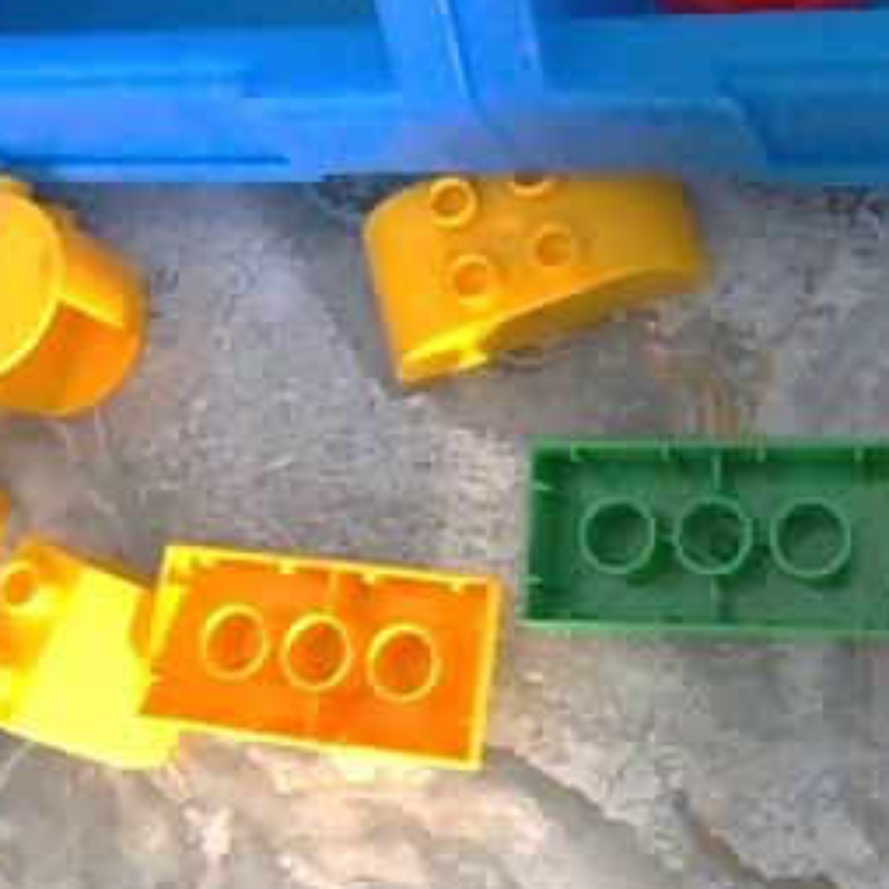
Give a pixel on a long green brick, and its distance along the optical axis in millimetres.

x=719, y=537, 229 mm

